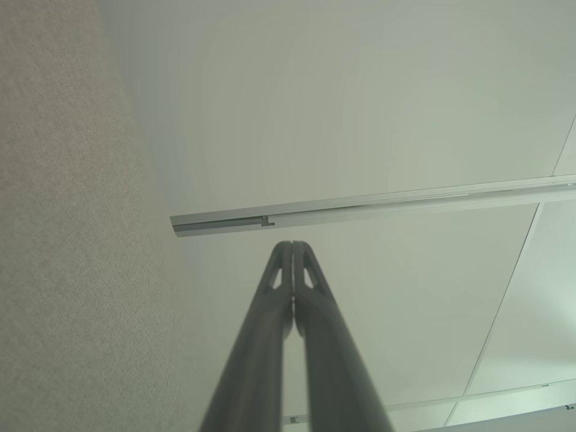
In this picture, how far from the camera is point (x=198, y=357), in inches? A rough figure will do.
The camera is 18 inches from point (x=198, y=357).
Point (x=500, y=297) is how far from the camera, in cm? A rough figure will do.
The depth is 97 centimeters.
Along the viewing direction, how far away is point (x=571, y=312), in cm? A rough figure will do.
About 104 centimeters from the camera.
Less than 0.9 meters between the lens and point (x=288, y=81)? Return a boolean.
True
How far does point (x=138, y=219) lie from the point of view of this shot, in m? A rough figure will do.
Roughly 0.32 meters from the viewpoint.
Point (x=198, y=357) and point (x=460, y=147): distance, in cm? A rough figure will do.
74 centimeters or so.
